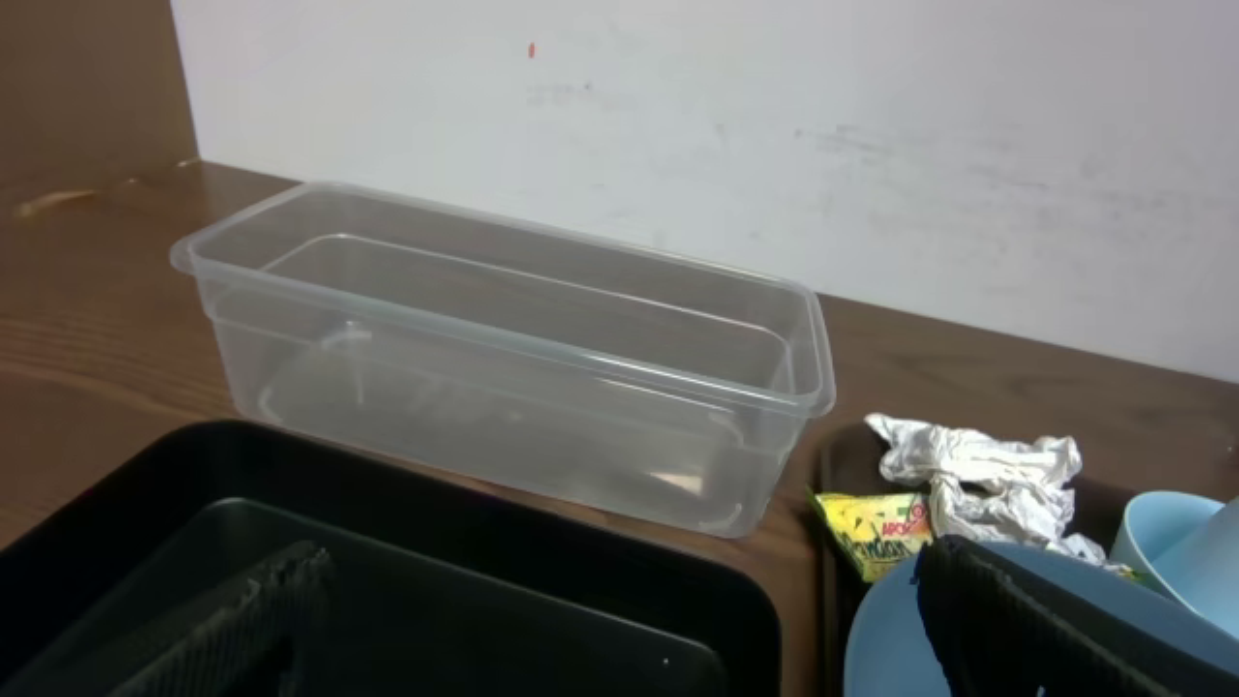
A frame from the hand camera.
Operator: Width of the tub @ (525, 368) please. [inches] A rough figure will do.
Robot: Best guess: 6 inches.
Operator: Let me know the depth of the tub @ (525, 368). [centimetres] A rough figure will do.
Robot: I'd estimate 29 centimetres.
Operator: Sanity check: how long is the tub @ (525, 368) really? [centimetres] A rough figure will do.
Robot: About 29 centimetres.
